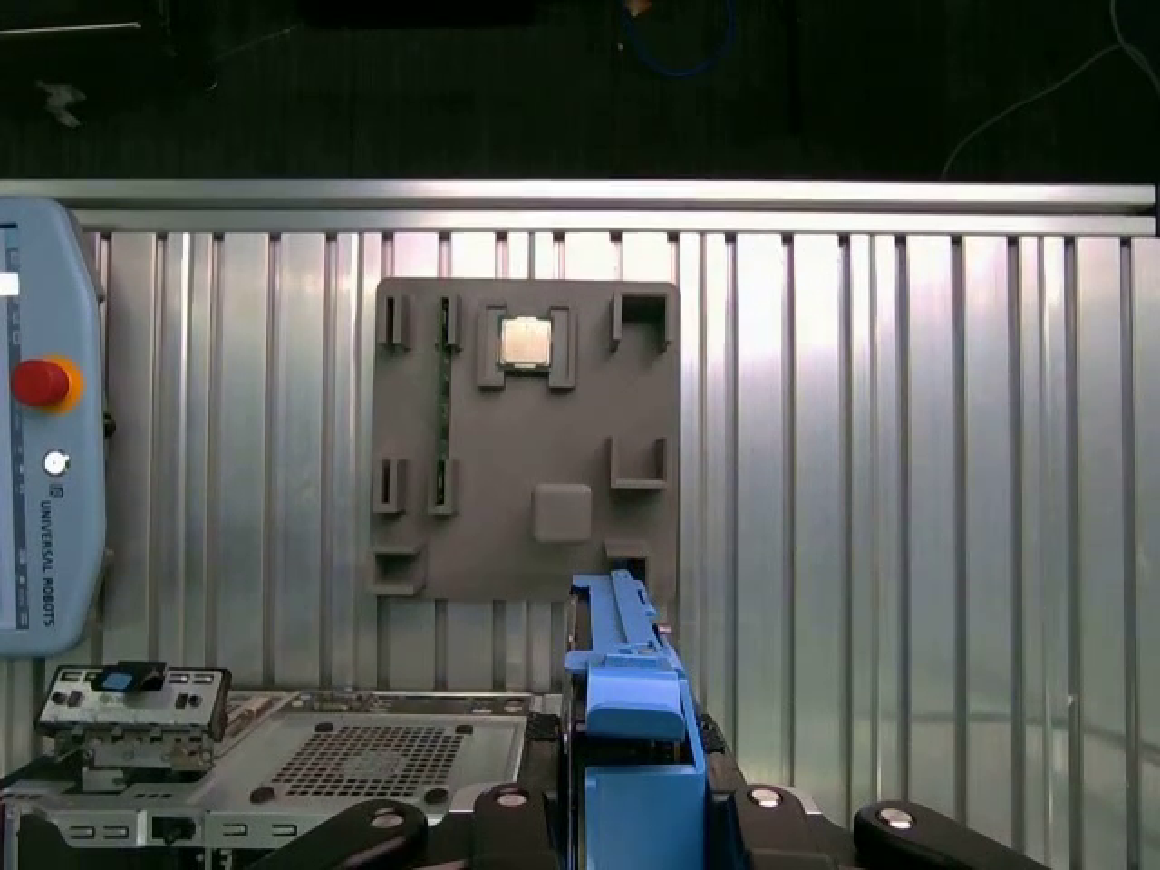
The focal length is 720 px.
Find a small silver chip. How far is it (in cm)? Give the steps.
Location: (526, 336)
Endpoints: (526, 318), (526, 368)
Size in pixels = 368 - 318 = 50 px
Physical size ≈ 3.3 cm
Distance from the camera = focal length × physical size / size in pixels = 720 × 3.3 / 50 = 47.5 cm
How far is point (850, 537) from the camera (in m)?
0.492
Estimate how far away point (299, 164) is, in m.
1.317
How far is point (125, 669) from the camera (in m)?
0.357
